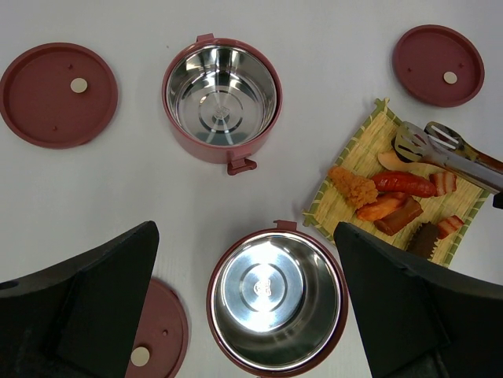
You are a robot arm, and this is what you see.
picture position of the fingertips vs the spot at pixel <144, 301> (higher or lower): higher
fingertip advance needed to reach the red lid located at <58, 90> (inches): 11.0
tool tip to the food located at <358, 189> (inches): 11.1
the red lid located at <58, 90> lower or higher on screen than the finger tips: higher
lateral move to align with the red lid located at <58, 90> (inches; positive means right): -10.1
